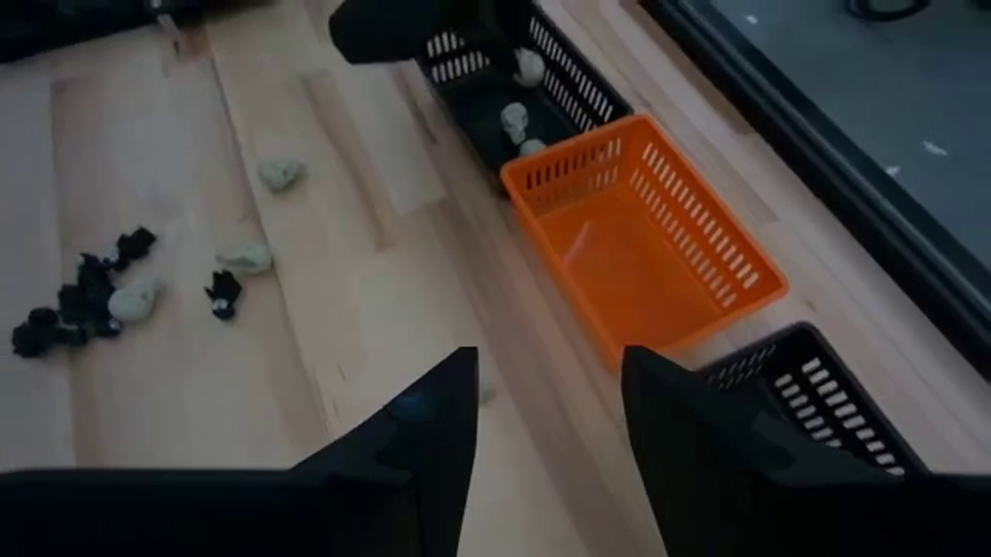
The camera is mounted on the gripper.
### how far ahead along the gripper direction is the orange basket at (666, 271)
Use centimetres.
23.4 cm.

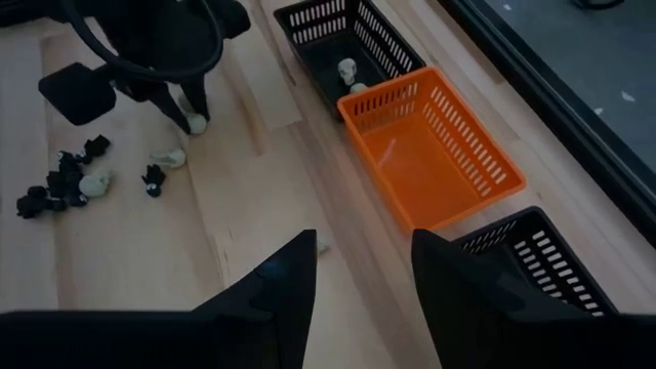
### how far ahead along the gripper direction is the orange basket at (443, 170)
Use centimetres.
24.0 cm.

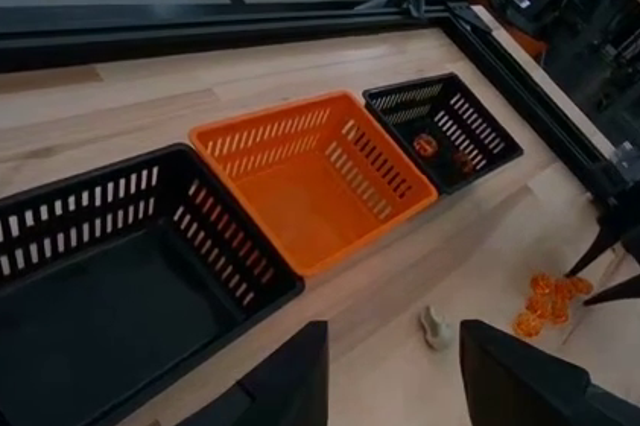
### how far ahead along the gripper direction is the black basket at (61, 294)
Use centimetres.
14.1 cm.

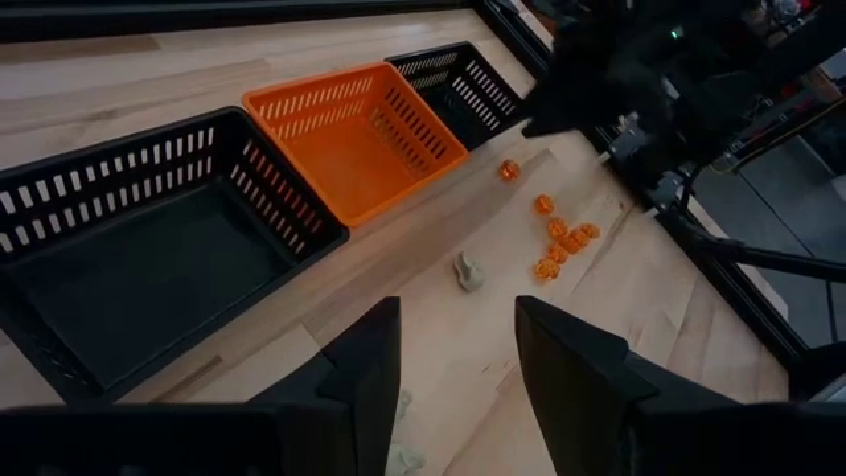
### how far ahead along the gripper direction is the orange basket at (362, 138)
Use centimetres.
30.5 cm.

